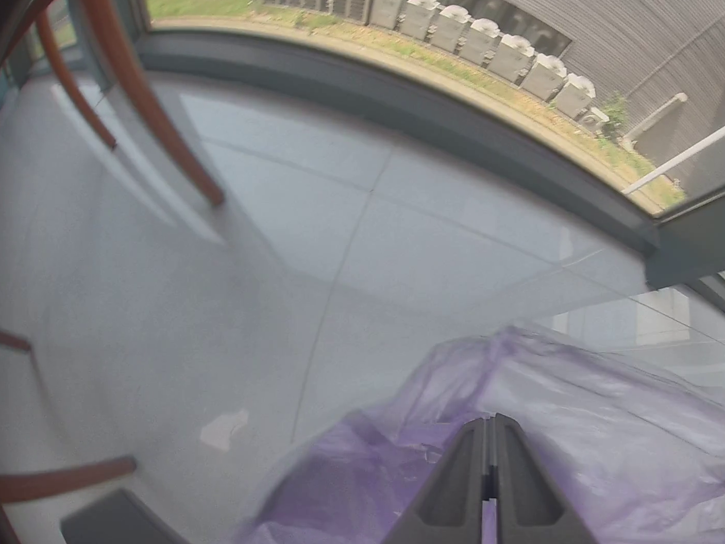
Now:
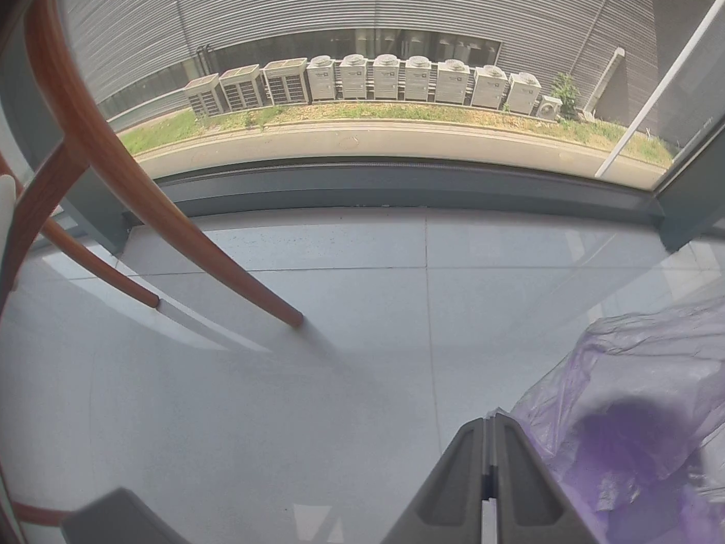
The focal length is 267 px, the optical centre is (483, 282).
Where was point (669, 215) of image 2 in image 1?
[662, 249]
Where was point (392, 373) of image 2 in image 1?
[285, 288]
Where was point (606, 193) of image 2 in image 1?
[605, 198]
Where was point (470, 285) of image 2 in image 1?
[411, 229]
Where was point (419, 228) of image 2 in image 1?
[384, 151]
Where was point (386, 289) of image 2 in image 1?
[319, 198]
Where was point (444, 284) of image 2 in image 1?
[382, 217]
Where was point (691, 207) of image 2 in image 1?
[689, 249]
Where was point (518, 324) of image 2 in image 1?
[446, 291]
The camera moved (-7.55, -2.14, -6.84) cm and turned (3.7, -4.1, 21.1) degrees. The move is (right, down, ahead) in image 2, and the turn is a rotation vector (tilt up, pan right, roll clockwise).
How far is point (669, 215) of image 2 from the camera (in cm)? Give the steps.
In image 1: (662, 249)
Lens distortion: too large to triangulate
Depth ~ 61.9 cm
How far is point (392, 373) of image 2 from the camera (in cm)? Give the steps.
In image 1: (285, 288)
Lens distortion: too large to triangulate
Depth ~ 37.9 cm
